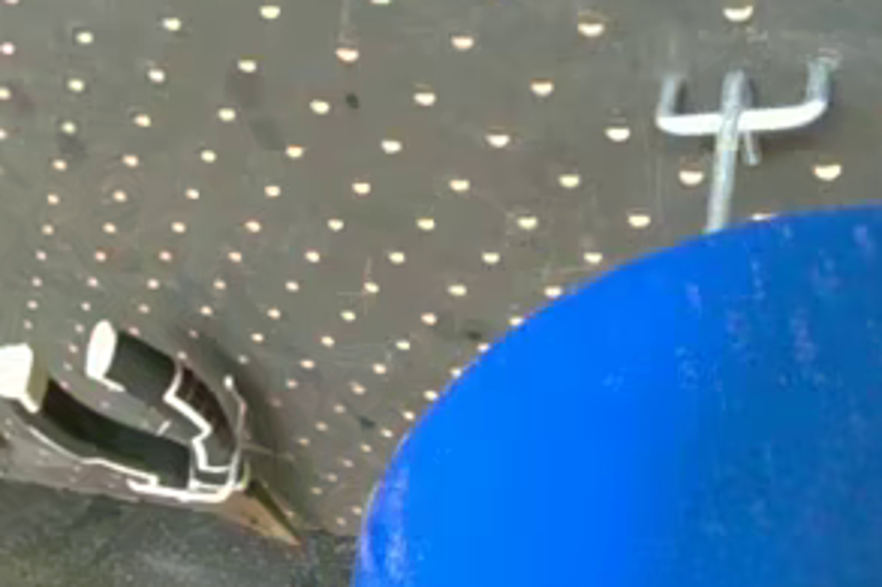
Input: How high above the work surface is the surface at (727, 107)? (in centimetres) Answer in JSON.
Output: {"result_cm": 22.7}
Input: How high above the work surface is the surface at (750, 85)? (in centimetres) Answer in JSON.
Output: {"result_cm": 22.9}
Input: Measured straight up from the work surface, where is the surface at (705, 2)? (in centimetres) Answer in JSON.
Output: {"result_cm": 24.9}
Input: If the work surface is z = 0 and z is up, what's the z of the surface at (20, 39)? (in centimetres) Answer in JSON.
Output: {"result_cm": 26.4}
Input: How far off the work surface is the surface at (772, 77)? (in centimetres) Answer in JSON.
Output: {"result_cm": 23.0}
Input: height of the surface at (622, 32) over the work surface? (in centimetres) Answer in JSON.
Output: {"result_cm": 24.5}
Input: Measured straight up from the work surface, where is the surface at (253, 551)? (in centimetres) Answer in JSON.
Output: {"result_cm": 0.0}
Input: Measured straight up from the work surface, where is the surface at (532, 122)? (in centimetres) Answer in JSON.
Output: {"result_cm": 22.4}
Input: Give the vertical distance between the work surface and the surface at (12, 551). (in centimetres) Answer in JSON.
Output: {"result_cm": 0.0}
